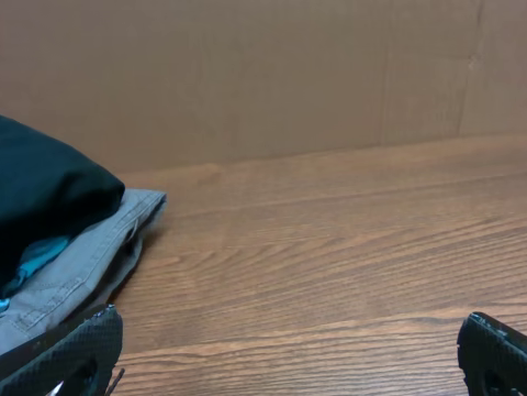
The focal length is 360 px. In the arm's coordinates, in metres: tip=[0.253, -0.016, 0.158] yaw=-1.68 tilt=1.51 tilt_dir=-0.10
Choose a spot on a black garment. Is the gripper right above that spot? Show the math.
Black garment: pixel (7, 209)
Spot straight below the gripper: below the image
Gap right in the image ≈ -0.204 m
Gap up in the image ≈ 0.146 m
Image right, in the arm's axes = (cos(yaw), sin(yaw)) = (cos(-1.68), sin(-1.68)) = (-0.109, -0.994)
Image up, in the arm's axes = (-sin(yaw), cos(yaw)) = (0.994, -0.109)
Move = gap right · image right + gap up · image up = -0.204 · (-0.109, -0.994) + 0.146 · (0.994, -0.109) = (0.167, 0.187) m
Goal = tip + move = (0.253, -0.016) + (0.167, 0.187) = (0.420, 0.171) m
Distance to move = √(0.167² + 0.187²) = 0.251 m
Lined up (within 0.02 m)? 0.251 ≥ 0.02, so no
